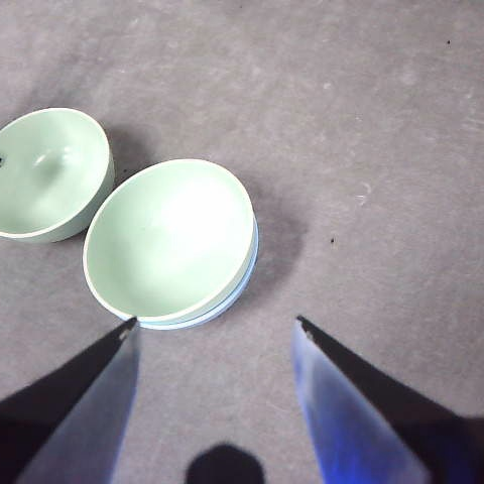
[request] Camera view: the pale green bowl near <49, 187> left or right of the gripper?
[reply] Left.
[request] Given the gripper's current pointing direction, how far ahead of the fingertips is the pale green bowl near <49, 187>, in cm?
[reply] 33.9 cm.
